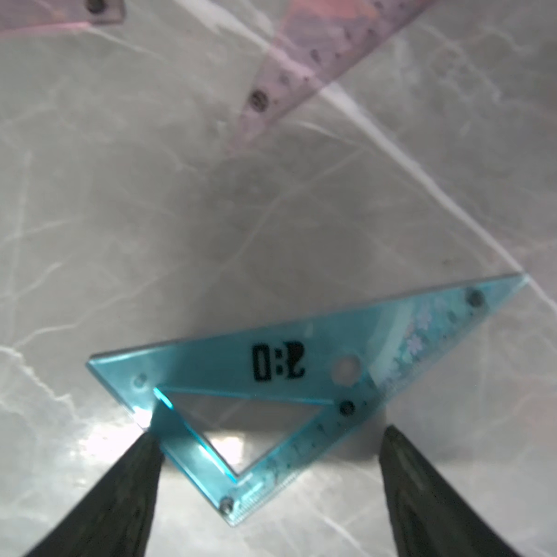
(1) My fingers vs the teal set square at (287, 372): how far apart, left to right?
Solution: 0.6 cm to the right.
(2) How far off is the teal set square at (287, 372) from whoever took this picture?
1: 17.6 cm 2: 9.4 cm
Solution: 2
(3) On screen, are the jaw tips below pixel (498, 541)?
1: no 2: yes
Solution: 1
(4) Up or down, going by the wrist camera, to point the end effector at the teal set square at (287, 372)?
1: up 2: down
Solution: 1
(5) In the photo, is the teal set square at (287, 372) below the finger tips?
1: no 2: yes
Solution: 1
